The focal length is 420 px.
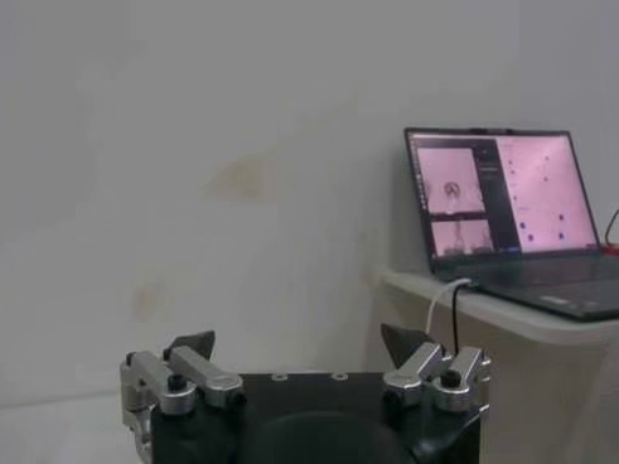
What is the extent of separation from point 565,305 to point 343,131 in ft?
1.360

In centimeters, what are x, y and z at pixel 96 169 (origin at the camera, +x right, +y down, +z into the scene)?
(-31.3, -9.2, 58.9)

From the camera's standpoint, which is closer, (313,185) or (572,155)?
(313,185)

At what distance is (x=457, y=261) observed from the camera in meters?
0.665

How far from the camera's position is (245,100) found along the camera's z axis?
65.0 centimetres

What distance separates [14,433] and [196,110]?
50.4 centimetres

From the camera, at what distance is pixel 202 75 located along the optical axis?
2.058 feet

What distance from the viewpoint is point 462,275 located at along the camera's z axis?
60.2cm

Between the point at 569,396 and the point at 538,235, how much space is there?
36.5 centimetres

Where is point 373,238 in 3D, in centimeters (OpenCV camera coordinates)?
(11.1, 1.2, 73.6)

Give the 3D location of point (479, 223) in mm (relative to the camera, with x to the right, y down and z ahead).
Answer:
(277, -13, 699)

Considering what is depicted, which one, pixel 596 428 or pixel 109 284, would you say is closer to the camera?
pixel 109 284

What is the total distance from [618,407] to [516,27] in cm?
79.4

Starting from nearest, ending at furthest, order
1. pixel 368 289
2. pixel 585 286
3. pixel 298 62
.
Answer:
1. pixel 585 286
2. pixel 298 62
3. pixel 368 289

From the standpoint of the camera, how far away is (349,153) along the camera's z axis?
712 mm

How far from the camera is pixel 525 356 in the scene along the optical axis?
31.65 inches

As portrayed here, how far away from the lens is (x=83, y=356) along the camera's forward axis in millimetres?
599

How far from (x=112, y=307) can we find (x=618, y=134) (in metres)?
1.034

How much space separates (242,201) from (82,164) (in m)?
0.241

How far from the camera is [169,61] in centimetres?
61.1

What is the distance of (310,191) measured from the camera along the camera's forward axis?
0.694 m

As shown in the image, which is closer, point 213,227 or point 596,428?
point 213,227

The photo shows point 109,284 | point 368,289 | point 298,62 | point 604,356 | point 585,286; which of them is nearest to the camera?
point 585,286
